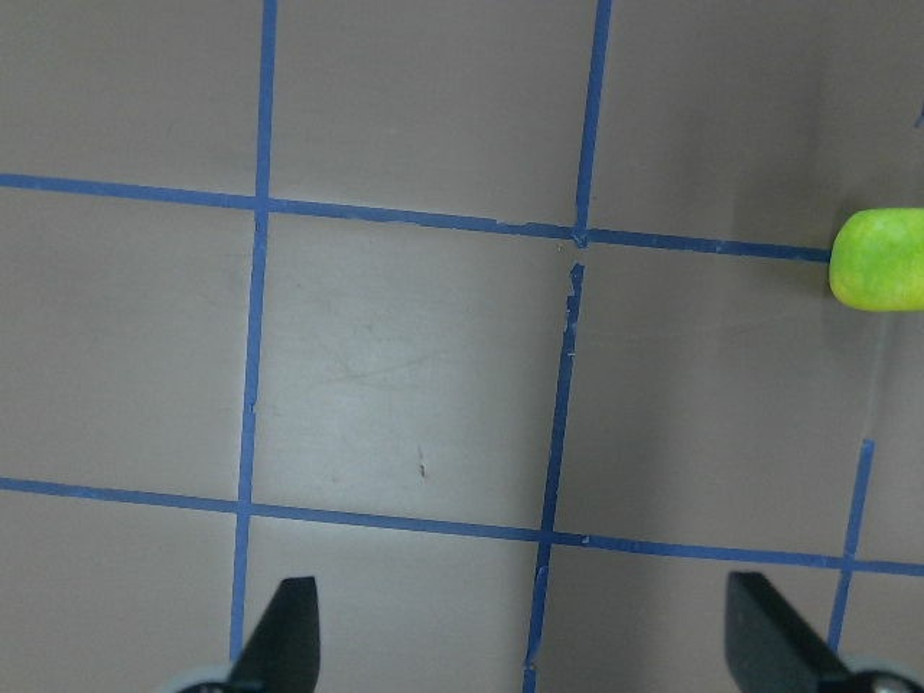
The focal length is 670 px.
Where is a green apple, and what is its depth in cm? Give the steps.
Location: (877, 253)
Endpoints: (876, 210), (876, 309)
Size in the image = 309 - 210 = 99 px
Real size: about 6.7 cm
Distance from the camera = focal length * real size / size in the image = 670 * 6.7 / 99 = 45.3 cm
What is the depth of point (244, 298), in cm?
50.6
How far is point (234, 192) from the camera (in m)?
0.496
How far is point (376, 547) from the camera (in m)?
0.530
